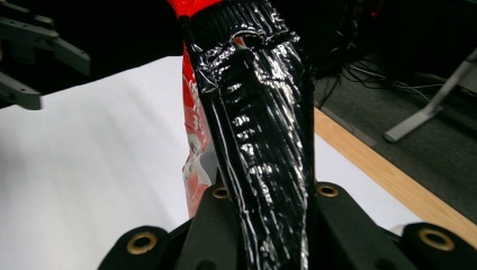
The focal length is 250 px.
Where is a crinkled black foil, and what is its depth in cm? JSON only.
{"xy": [255, 93], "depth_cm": 7.1}
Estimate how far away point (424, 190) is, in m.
0.393
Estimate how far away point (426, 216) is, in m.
0.363
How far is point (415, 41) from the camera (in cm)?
142.8
